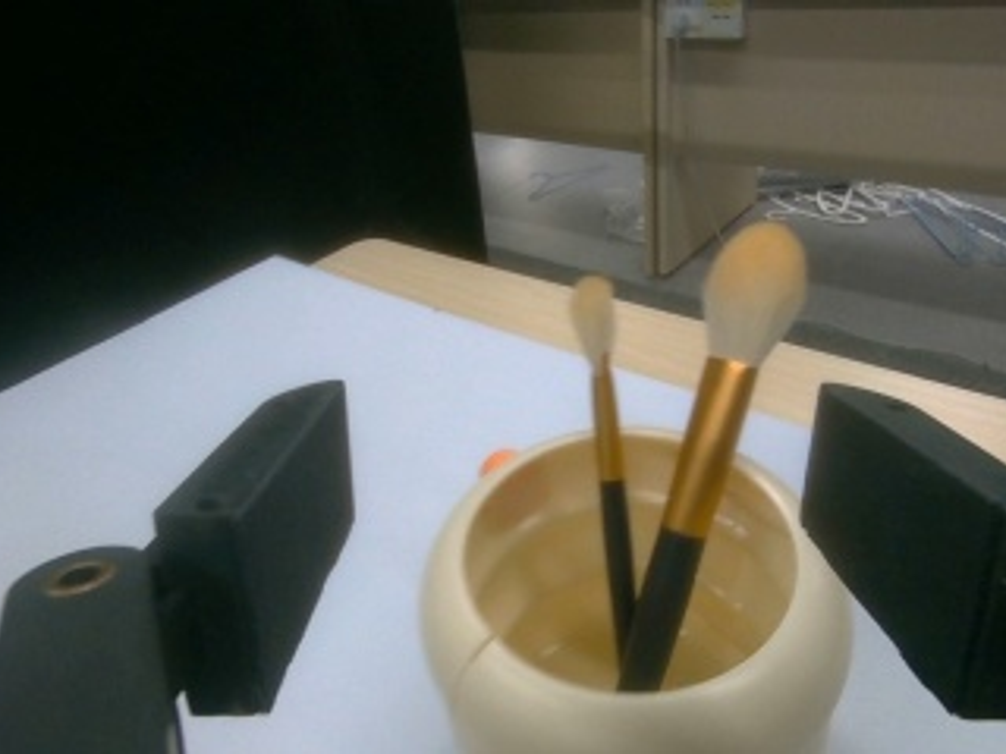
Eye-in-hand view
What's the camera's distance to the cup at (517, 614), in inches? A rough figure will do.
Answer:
8in
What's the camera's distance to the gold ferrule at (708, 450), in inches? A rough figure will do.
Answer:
7in
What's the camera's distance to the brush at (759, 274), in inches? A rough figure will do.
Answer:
6in
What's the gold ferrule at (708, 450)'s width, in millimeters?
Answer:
13mm
